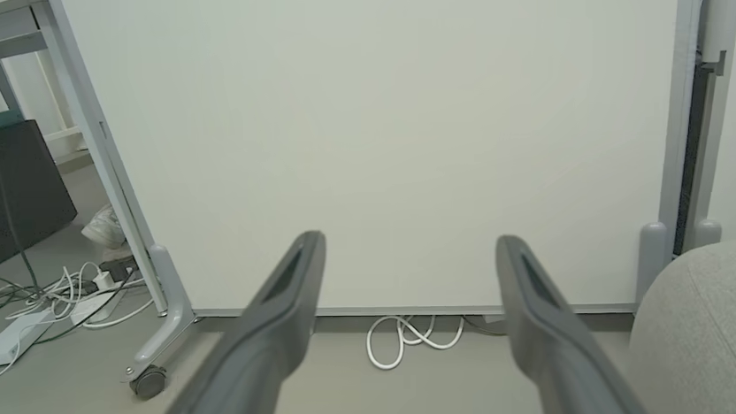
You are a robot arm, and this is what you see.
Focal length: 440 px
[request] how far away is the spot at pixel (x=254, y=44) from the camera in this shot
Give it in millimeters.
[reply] 726
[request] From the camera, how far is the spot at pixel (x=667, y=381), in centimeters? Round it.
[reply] 35
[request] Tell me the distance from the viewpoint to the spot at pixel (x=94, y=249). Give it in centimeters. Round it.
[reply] 168
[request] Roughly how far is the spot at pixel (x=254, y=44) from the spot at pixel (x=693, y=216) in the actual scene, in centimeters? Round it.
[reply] 76
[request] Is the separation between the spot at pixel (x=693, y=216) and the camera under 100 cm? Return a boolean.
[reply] true
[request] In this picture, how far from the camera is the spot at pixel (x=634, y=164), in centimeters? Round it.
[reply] 64
